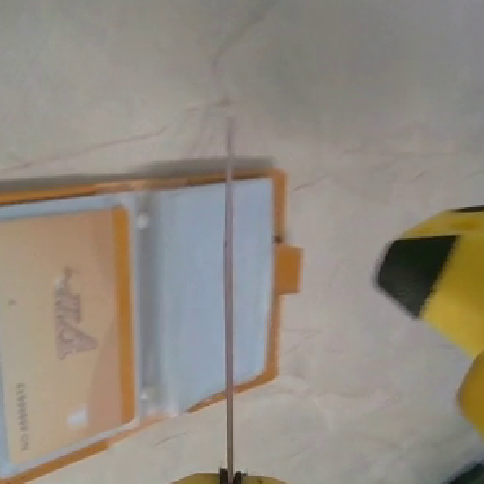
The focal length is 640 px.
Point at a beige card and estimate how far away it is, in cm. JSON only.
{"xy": [62, 264], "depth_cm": 22.2}
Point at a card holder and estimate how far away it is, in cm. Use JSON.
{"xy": [80, 294], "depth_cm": 22.9}
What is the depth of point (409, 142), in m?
0.384
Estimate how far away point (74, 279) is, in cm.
22.6
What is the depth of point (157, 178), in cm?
25.5
